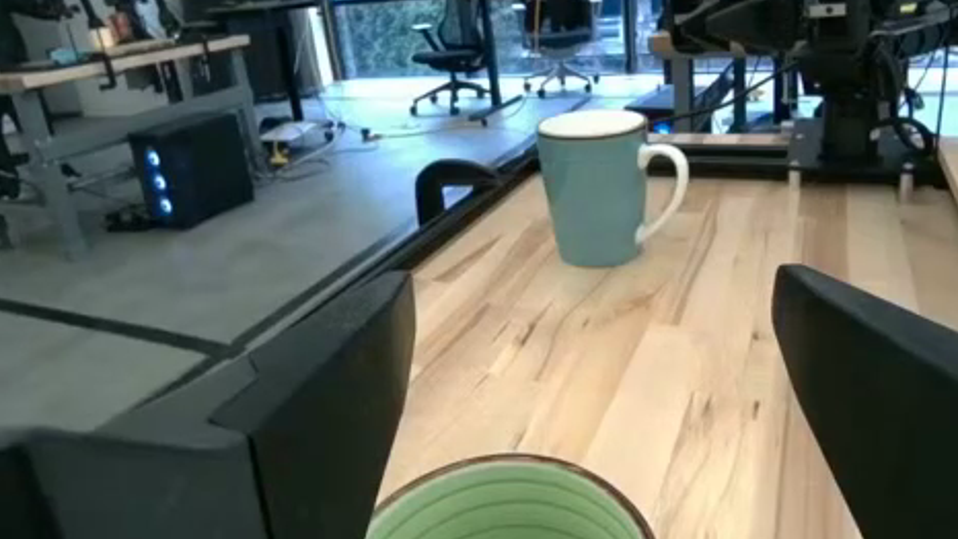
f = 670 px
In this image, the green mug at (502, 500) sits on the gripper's left.
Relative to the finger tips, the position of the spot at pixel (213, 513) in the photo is lower.
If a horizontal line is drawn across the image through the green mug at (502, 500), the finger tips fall above it.
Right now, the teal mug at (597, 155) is 0.416 metres from the gripper tips.
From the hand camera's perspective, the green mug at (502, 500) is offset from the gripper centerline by 0.106 metres down.
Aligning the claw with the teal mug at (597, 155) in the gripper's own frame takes 0.042 metres right and 0.103 metres down.
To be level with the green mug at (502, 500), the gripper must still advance 0.062 metres.
